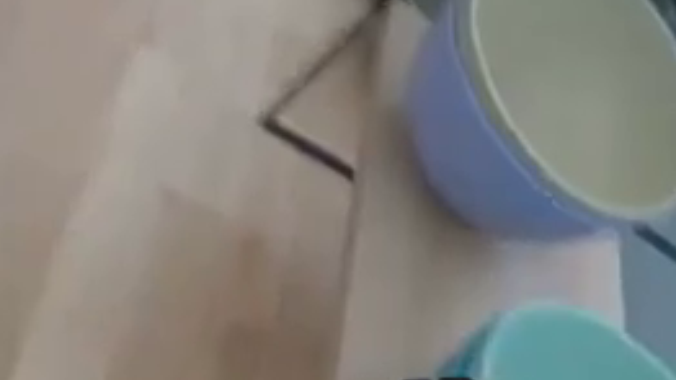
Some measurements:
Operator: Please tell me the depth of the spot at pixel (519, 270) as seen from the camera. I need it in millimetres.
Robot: Approximately 456 millimetres.
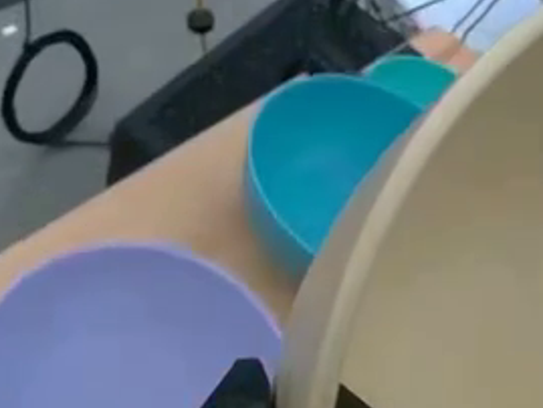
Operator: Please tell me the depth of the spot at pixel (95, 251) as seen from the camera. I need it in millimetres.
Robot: Approximately 299 millimetres.
